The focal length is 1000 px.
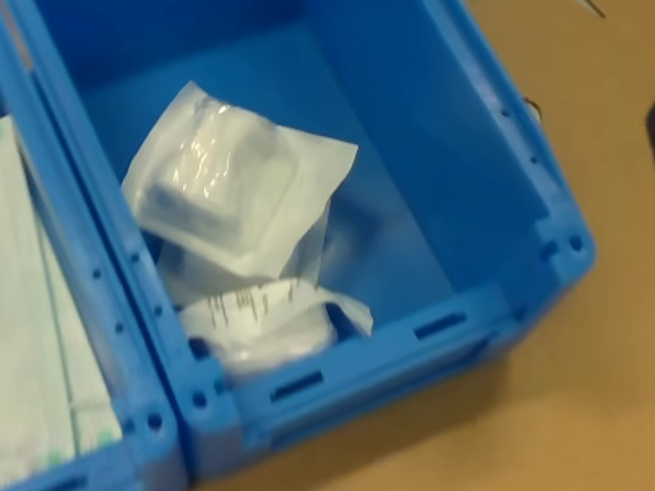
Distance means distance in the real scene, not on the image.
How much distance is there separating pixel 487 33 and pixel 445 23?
195mm

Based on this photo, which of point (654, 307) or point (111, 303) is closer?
point (111, 303)

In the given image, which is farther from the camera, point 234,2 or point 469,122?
point 234,2

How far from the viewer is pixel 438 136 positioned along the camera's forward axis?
1.331ft

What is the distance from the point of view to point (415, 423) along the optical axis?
420mm

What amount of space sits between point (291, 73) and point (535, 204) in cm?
19.1

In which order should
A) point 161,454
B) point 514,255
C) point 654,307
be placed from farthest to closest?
point 654,307
point 514,255
point 161,454

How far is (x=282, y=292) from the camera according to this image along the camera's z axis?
40.0 cm

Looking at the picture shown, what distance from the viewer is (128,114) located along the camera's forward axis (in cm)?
48.3

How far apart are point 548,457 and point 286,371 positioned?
0.394 ft

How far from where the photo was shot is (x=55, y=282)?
429mm

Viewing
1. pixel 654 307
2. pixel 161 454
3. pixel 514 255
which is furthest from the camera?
pixel 654 307

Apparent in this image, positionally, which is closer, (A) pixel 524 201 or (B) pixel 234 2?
(A) pixel 524 201

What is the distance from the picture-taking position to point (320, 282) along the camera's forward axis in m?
0.453

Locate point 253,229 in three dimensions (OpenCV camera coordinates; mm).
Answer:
(-30, -7, 410)

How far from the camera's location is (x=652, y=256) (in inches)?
18.45

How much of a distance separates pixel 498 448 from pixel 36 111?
0.740 feet

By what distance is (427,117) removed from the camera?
408mm

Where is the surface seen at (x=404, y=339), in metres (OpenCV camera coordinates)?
(0.029, 0.035, 0.377)

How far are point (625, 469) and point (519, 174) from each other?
13.8 cm

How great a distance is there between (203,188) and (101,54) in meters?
0.119

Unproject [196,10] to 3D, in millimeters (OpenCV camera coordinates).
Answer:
(-63, -114, 480)

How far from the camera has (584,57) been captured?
21.33 inches
